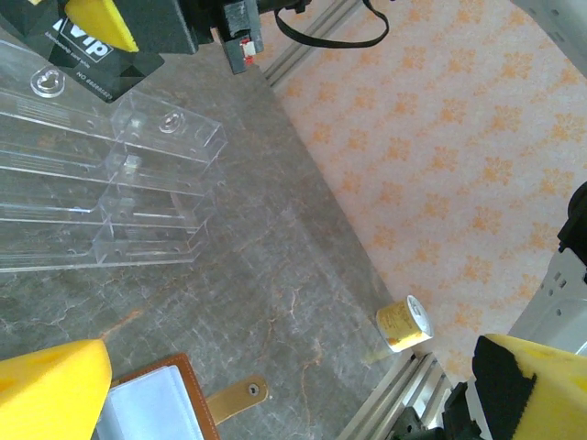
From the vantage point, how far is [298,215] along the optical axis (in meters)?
0.597

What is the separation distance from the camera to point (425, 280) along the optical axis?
0.726 metres

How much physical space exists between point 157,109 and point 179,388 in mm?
223

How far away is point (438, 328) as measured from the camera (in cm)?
71.2

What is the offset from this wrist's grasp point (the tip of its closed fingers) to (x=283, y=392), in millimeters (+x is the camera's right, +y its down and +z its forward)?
(-6, 139, 270)

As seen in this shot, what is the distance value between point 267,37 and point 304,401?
0.740 meters

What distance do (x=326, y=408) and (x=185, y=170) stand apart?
29.8 centimetres

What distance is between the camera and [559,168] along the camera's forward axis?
606 mm

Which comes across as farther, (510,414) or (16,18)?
(16,18)

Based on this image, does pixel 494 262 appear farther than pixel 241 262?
Yes

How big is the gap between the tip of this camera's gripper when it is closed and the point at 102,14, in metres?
0.202

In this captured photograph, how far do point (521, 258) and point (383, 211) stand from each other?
26.5 cm

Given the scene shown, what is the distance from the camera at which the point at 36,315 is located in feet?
0.770

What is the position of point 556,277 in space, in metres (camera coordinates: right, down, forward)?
(0.223, 0.047, 0.298)

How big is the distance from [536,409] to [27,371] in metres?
0.102

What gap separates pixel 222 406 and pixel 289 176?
43.7 cm

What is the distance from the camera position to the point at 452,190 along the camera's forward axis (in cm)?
69.7

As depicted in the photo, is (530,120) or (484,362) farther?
(530,120)

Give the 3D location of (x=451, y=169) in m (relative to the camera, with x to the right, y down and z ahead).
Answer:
(0.316, -0.101, 0.698)

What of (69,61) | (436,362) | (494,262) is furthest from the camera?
(436,362)

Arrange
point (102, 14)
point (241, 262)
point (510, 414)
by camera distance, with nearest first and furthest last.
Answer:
point (510, 414) → point (102, 14) → point (241, 262)

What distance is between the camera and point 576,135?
593 mm

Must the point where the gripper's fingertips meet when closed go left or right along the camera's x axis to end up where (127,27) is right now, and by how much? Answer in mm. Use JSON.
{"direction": "left", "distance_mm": 90}

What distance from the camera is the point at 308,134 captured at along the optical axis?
868mm

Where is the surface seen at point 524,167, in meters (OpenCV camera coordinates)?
(0.416, -0.095, 0.633)

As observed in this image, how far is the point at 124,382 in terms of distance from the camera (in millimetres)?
249

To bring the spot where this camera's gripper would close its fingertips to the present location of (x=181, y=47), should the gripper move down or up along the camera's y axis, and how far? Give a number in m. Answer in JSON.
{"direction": "up", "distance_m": 0.137}
